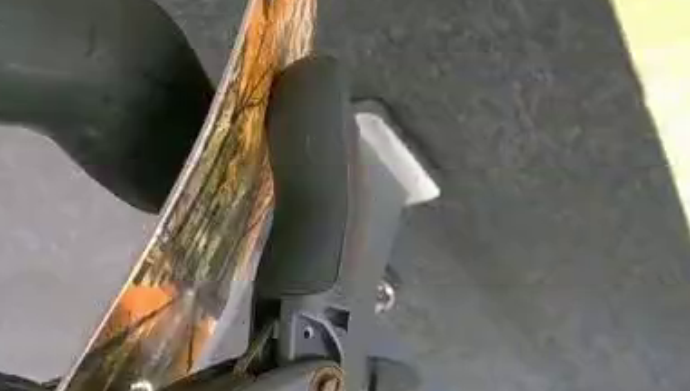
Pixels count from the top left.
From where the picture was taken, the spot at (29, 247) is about 2.08 meters away.
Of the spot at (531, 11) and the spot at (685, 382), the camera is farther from the spot at (685, 382).
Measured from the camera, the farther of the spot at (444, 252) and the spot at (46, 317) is the spot at (46, 317).
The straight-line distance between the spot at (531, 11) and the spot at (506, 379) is 1.43 meters.
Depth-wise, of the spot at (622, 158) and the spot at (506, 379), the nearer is the spot at (622, 158).
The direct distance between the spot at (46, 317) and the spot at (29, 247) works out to 0.50 meters.
